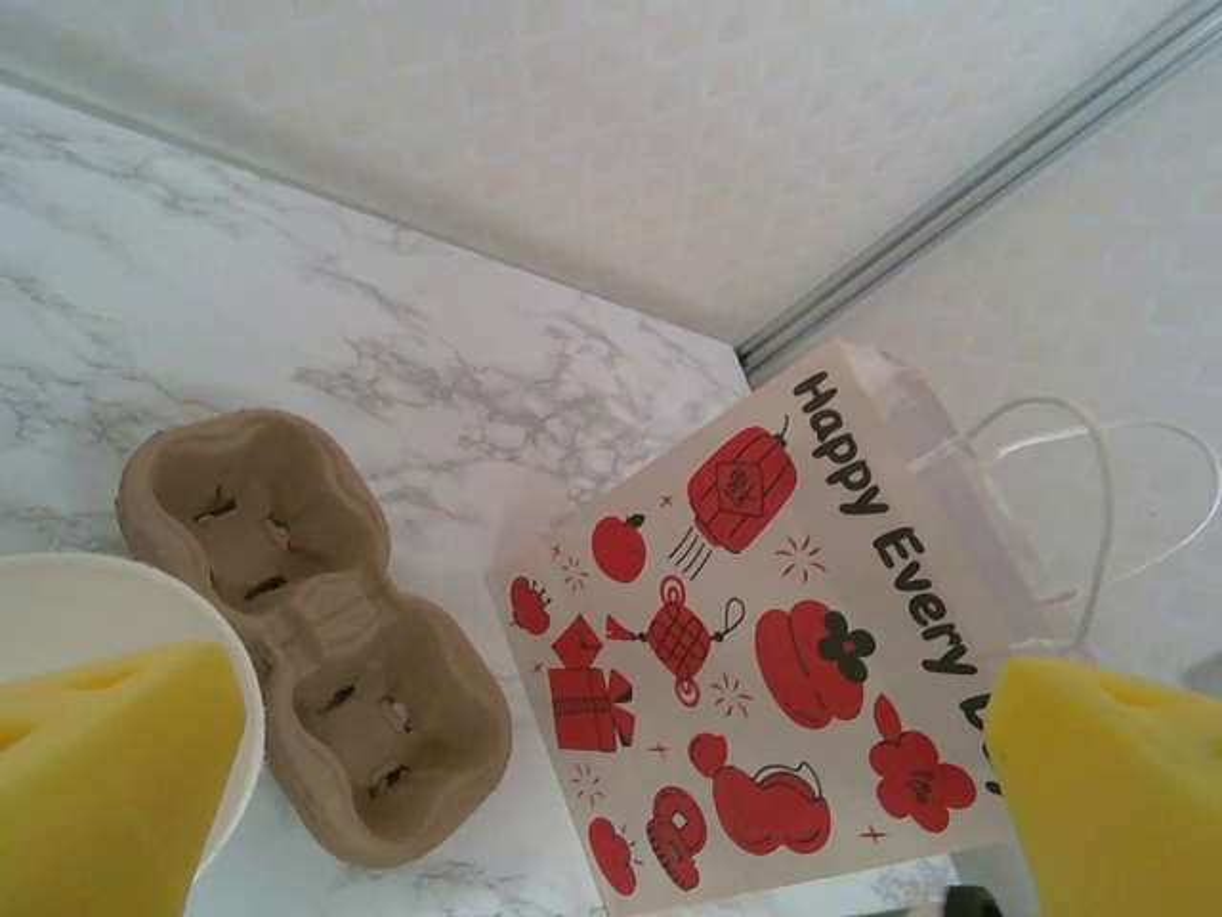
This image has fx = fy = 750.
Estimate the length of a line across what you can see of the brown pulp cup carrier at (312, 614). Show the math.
Real size: about 21.2 cm
Endpoints: (192, 425), (452, 832)
Apparent size = sqrt((452 - 192)^2 + (832 - 425)^2) = 483 px
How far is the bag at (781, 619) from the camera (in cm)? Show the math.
Real size: about 20.6 cm
Endpoints: (709, 424), (874, 866)
Apparent size = sqrt((874 - 709)^2 + (866 - 424)^2) = 472 px
Distance = focal length * real size / apparent size = 750 * 20.6 / 472 = 32.7 cm
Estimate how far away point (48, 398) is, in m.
0.351
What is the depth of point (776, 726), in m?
0.344
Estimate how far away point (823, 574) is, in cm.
32.8
